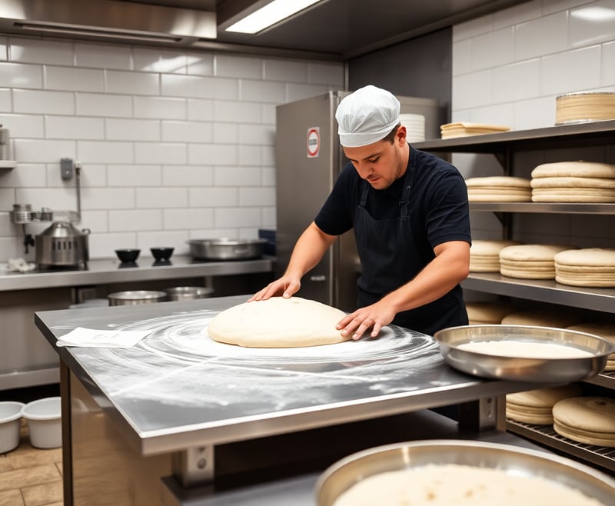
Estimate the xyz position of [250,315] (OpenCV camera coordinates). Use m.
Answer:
(-0.15, 0.17, 1.80)

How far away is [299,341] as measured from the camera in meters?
1.71

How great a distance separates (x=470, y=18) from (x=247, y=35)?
141 cm

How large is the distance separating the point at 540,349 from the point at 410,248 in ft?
2.60

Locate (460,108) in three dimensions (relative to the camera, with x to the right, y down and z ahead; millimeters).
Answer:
(919, -872, 3990)

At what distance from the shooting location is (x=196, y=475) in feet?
3.93

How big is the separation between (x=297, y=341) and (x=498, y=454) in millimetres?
743

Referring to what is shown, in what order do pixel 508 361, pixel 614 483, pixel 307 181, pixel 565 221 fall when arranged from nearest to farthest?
1. pixel 614 483
2. pixel 508 361
3. pixel 565 221
4. pixel 307 181

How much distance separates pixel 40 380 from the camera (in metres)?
3.78

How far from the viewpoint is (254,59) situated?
4.78 meters

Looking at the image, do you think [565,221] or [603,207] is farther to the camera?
[565,221]

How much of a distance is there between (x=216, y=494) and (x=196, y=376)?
0.94 ft

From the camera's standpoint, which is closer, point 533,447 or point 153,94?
point 533,447

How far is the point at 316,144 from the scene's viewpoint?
3951mm

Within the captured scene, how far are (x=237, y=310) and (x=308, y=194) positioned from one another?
2.25 meters

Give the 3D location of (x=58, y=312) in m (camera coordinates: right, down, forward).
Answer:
(-0.85, 0.20, 2.26)

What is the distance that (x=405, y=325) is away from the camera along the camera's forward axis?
227cm

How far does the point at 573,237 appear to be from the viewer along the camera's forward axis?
10.8 ft

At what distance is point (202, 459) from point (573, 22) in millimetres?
2925

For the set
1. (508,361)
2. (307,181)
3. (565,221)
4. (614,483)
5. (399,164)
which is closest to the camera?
(614,483)

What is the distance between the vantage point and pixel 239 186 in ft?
15.8

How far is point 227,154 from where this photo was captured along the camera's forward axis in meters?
4.75

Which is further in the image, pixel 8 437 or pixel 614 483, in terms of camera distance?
pixel 8 437
